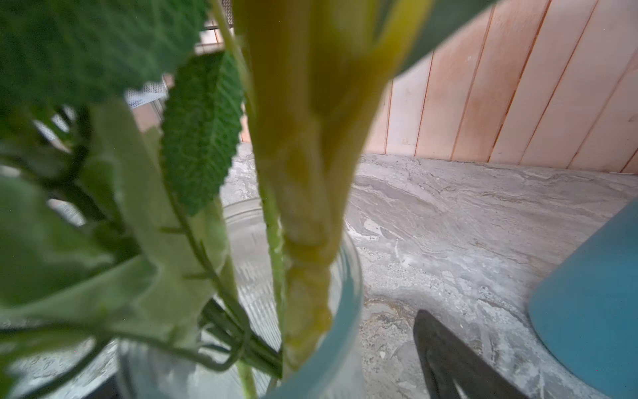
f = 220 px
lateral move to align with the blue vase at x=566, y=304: Right: 21.6 centimetres
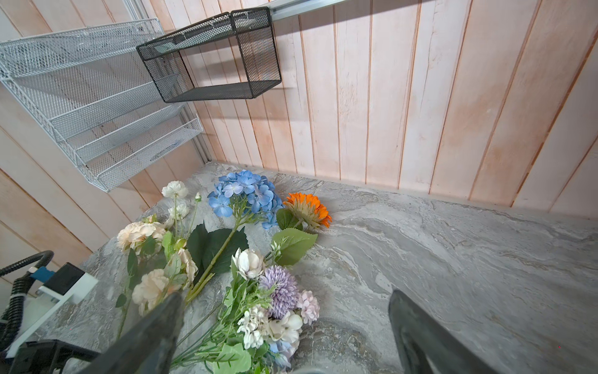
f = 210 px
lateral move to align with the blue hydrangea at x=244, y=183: Left: 7.8 centimetres
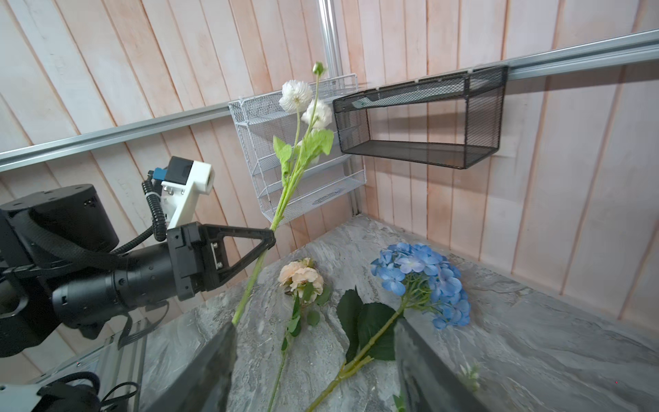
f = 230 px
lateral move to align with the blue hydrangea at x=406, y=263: Right: 16.1 centimetres
